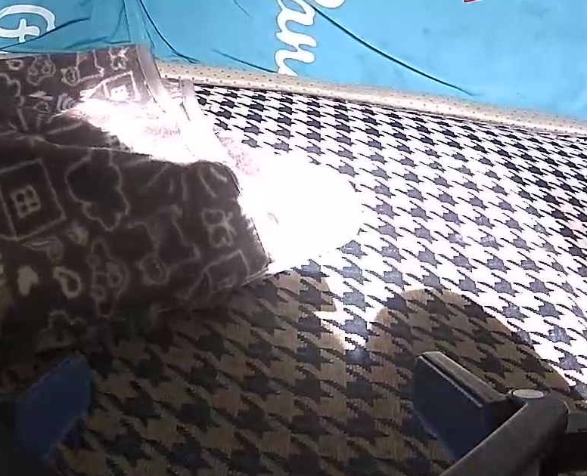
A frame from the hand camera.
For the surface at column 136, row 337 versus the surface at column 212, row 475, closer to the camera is the surface at column 212, row 475.
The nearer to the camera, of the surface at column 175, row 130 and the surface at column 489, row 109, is the surface at column 175, row 130.
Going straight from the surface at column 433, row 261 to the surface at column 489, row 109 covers 0.26 metres.
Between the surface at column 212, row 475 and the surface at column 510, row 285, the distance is 0.22 metres.
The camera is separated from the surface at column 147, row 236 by 0.25 metres.
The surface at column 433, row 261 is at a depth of 0.35 metres.
